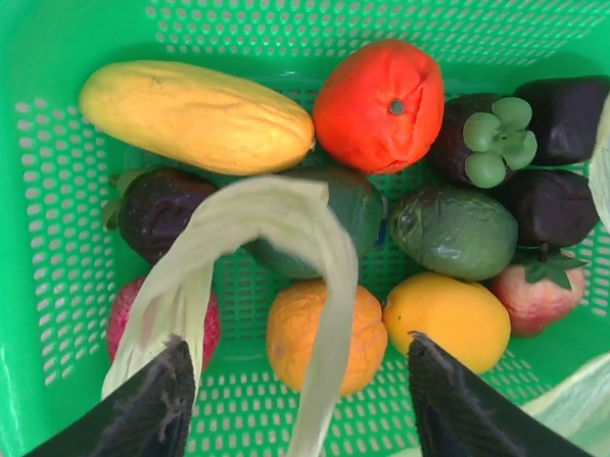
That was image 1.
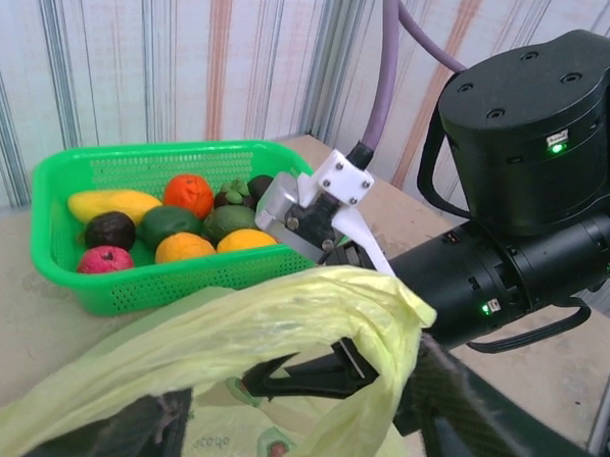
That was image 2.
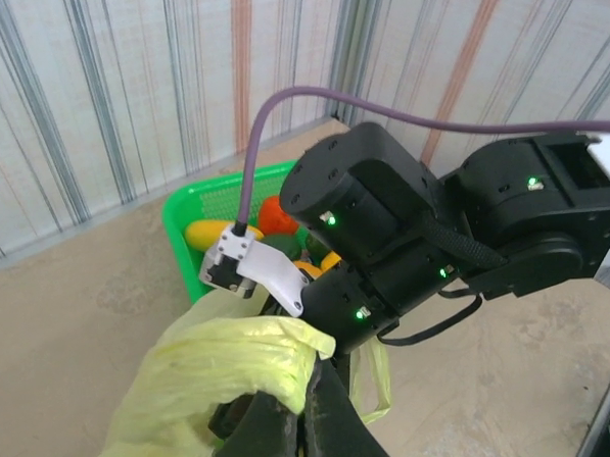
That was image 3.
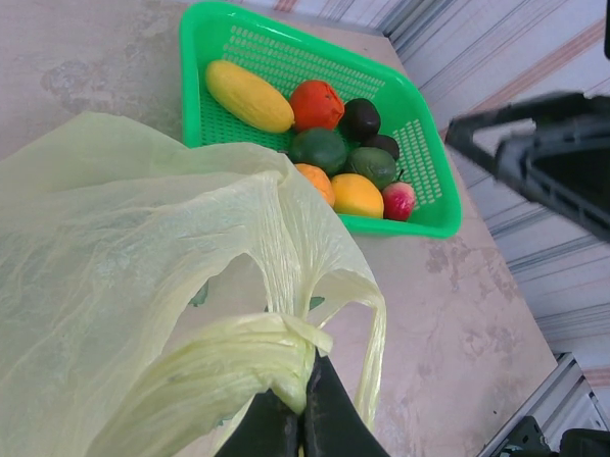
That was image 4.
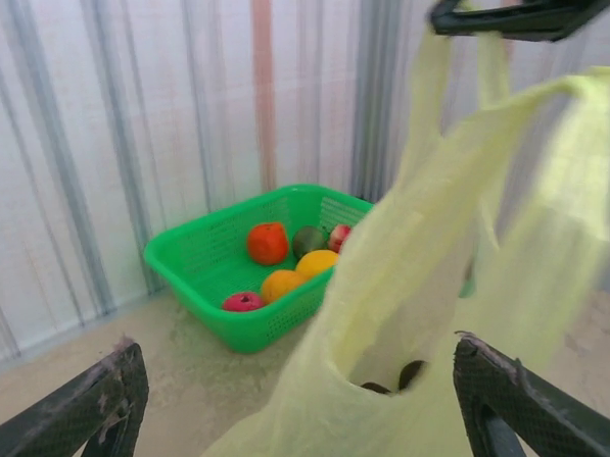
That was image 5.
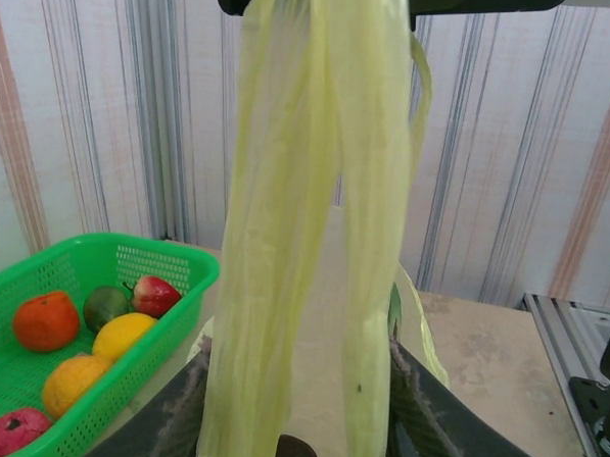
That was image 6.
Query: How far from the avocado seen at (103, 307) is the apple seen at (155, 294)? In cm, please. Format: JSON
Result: {"result_cm": 7.1}
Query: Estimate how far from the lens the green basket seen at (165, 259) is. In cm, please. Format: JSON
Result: {"result_cm": 60.8}
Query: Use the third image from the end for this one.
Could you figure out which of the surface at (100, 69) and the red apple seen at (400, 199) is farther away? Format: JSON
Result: {"result": "red apple seen at (400, 199)"}
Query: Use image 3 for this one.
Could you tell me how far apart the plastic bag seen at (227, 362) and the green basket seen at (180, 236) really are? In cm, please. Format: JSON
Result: {"result_cm": 47.5}
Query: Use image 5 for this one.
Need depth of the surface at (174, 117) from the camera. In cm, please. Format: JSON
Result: {"result_cm": 60.5}
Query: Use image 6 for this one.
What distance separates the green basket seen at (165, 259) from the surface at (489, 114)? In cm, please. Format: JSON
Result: {"result_cm": 56.1}
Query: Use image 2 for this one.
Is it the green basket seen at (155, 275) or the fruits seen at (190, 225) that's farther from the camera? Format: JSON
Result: {"result": "fruits"}
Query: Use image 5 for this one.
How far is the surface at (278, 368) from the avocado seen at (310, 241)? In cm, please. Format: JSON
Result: {"result_cm": 23.9}
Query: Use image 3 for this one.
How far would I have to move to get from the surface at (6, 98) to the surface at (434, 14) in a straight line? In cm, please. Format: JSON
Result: {"result_cm": 72.3}
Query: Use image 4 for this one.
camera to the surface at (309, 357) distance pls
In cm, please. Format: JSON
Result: {"result_cm": 8.8}
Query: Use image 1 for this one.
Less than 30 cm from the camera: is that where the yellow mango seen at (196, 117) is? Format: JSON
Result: {"result": true}
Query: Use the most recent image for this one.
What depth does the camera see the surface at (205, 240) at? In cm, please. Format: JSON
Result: {"result_cm": 88.3}
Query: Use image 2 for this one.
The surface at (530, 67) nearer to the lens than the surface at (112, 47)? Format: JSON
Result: {"result": true}
